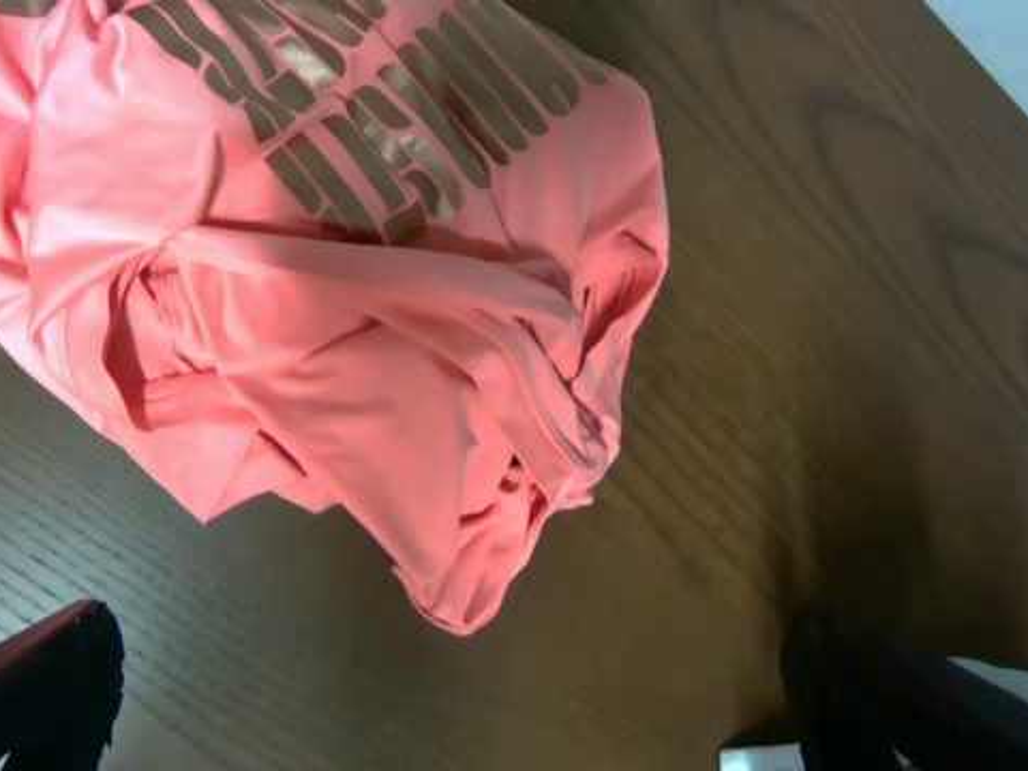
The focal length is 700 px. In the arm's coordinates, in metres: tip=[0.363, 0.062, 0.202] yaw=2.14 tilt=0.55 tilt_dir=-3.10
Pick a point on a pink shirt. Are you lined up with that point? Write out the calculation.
Pink shirt: at (300, 204)
Spot straight below the gripper: (290, 475)
Gap right in the image: about 0.001 m
Gap up in the image: about 0.103 m
Image right, in the arm's axes = (cos(yaw), sin(yaw)) = (cos(2.14), sin(2.14)) = (-0.539, 0.842)
Image up, in the arm's axes = (-sin(yaw), cos(yaw)) = (-0.842, -0.539)
Move = gap right * image right + gap up * image up = 0.001 * (-0.539, 0.842) + 0.103 * (-0.842, -0.539) = (-0.087, -0.055) m
New position = tip + move = (0.363, 0.062) + (-0.087, -0.055) = (0.276, 0.007) m
Length of the move = sqrt((-0.087)^2 + (-0.055)^2) = 0.103 m
Lined up (within 0.02 m)? 0.103 >= 0.02, so no
